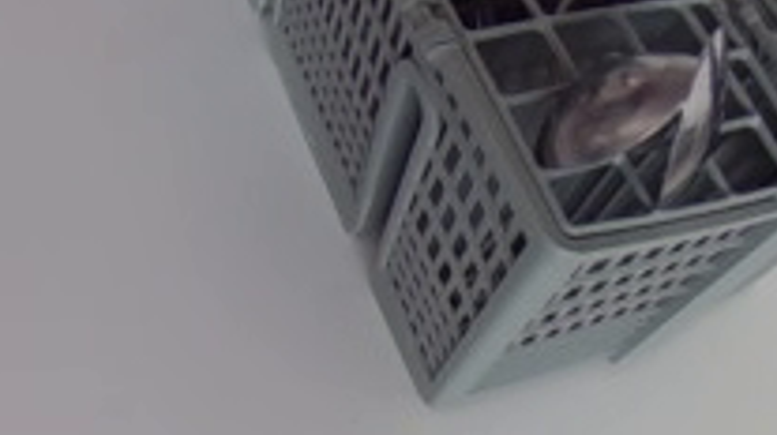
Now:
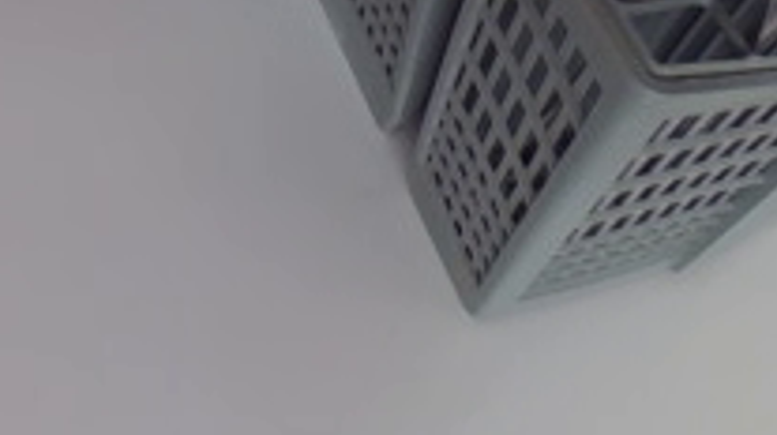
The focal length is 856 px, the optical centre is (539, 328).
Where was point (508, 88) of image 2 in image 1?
[453, 221]
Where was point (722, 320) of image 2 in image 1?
[656, 404]
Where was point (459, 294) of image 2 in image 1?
[415, 385]
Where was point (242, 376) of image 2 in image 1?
out of view
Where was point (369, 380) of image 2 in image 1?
out of view
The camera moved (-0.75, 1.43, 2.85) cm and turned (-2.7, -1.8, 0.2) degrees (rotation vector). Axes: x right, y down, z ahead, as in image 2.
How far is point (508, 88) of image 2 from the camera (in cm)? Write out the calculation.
Match in image 1: (453, 221)
Lens distortion: small
Corrected for the turn = (453, 221) rotated by (2.7, 1.8, -0.2) degrees = (479, 180)
Disparity in y = 180 − 88 = 92 px
Pixels from centre = 180 − 328 = -148 px
Depth = (focal length × move down − pixels from centre × move ahead) ÷ disparity = (856 × 1.43 − (-148) × 2.85) ÷ 92 = (1224.08 − (-421.8)) ÷ 92 = 1645.88 ÷ 92 = 17.9 cm
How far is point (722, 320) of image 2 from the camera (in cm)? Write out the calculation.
Match in image 1: (656, 404)
Lens distortion: small
Corrected for the turn = (656, 404) rotated by (2.7, 1.8, -0.2) degrees = (683, 363)
Disparity in y = 363 − 320 = 43 px
Pixels from centre = 363 − 328 = 35 px
Depth = (focal length × move down − pixels from centre × move ahead) ÷ disparity = (856 × 1.43 − 35 × 2.85) ÷ 43 = (1224.08 − 99.75) ÷ 43 = 1124.33 ÷ 43 = 26.1 cm
